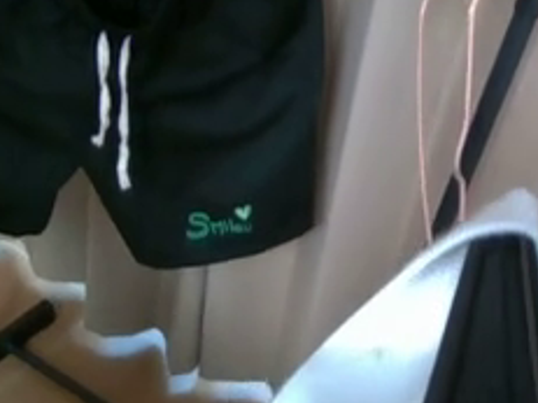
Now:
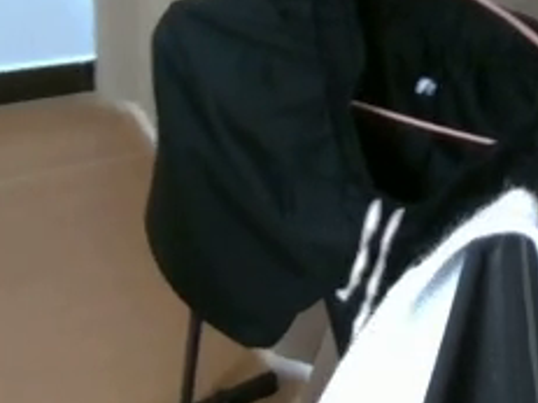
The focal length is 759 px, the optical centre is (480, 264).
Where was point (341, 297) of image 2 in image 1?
[96, 143]
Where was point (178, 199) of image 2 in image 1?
out of view
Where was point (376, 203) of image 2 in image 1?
[102, 36]
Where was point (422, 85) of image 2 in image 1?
out of view
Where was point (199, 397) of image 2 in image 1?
out of view
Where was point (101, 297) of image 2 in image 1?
out of view
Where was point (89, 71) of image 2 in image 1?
out of view
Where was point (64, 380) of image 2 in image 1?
out of view
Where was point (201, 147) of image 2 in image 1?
out of view
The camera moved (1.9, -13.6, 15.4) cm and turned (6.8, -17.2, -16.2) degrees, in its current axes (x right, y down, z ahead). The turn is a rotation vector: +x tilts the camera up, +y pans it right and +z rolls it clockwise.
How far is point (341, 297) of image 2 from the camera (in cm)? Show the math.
In image 1: (96, 143)
Lens distortion: small
Without the rotation = (96, 143) rotated by (-6.8, 17.2, 16.2) degrees = (383, 179)
Shift in y = 179 - 297 = -118 px
Pixels from centre = 179 - 264 = -85 px
Depth = (focal length * move down - pixels from centre * move ahead) / shift = (759 * (-13.6) - (-85) * 15.4) / (-118) = (-10322.4 - (-1309)) / (-118) = -9013.4 / (-118) = 76.4 cm
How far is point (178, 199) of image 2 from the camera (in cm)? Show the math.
In image 1: out of view, so can't triangulate
Estimated depth ≈ 78.3 cm
